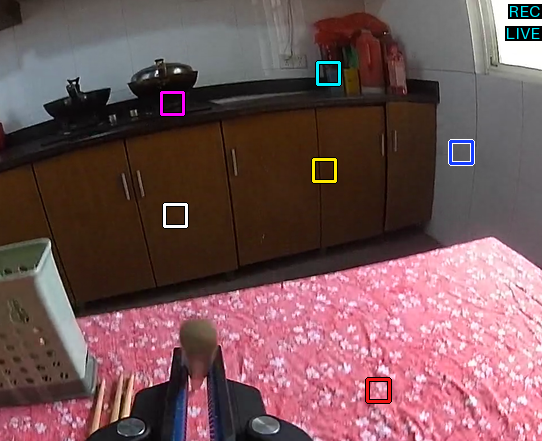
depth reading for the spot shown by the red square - 0.28 metres
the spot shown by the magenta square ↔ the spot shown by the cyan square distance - 0.92 metres
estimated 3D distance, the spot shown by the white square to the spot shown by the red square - 1.26 metres
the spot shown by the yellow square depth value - 1.60 metres
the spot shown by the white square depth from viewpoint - 1.42 metres
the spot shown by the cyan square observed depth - 1.90 metres
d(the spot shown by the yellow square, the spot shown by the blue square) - 0.78 metres
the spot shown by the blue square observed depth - 1.64 metres
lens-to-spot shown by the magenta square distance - 1.50 metres
